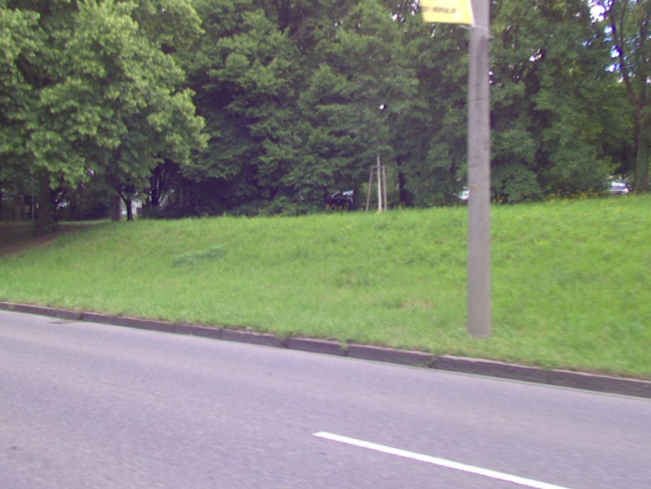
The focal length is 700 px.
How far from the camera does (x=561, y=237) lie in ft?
42.6

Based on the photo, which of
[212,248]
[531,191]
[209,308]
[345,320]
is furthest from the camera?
[531,191]

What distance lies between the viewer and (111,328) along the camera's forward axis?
38.7ft

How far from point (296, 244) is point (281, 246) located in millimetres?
507

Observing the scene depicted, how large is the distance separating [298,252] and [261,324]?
5577 millimetres

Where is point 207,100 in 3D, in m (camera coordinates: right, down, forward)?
(-6.24, -7.37, 36.45)

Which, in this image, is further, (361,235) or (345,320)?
(361,235)

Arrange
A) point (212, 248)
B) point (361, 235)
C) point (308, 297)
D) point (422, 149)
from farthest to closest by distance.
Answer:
point (422, 149), point (212, 248), point (361, 235), point (308, 297)

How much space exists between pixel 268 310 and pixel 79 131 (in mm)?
13040

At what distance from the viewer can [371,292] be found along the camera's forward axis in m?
12.5

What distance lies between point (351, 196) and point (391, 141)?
8.17 m

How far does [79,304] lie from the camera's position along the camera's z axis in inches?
522

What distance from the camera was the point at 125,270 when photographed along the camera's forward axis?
18.0m

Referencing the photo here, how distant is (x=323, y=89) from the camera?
34828mm

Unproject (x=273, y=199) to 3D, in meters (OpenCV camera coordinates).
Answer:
(-3.08, -2.57, 40.84)

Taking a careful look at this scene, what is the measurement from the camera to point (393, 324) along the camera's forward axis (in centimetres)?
998

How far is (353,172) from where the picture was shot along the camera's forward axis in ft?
118

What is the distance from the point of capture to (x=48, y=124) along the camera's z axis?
71.0ft

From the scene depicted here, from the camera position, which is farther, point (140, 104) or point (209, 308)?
point (140, 104)

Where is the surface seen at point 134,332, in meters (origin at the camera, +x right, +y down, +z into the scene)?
(-3.18, 1.41, 11.56)

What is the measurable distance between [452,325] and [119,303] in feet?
21.4

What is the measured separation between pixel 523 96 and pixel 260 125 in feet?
41.1
